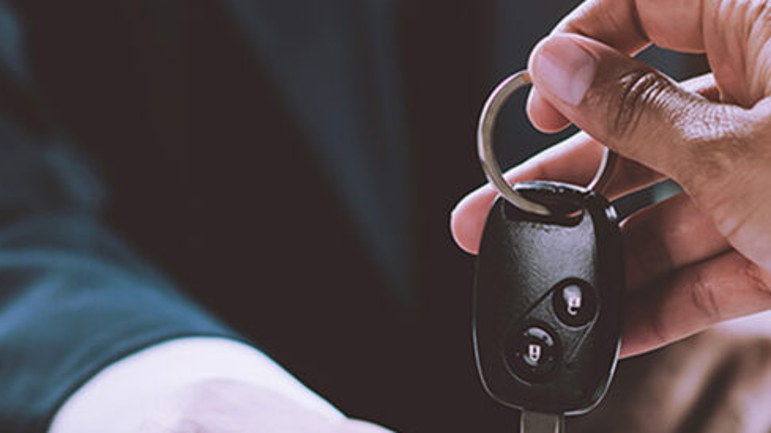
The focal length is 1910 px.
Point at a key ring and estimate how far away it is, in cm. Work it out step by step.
Position in the image: (494, 164)
Edge pixels: (483, 109), (558, 216)
Apparent size = √((558 - 483)² + (216 - 109)²) = 131 px
Actual size ≈ 3.0 cm
Distance from the camera = focal length · actual size / apparent size = 1910 · 3.0 / 131 = 43.7 cm
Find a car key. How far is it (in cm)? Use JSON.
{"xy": [544, 329], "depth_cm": 43.5}
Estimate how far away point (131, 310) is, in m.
0.575
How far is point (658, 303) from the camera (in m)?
0.487
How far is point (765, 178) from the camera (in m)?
0.413
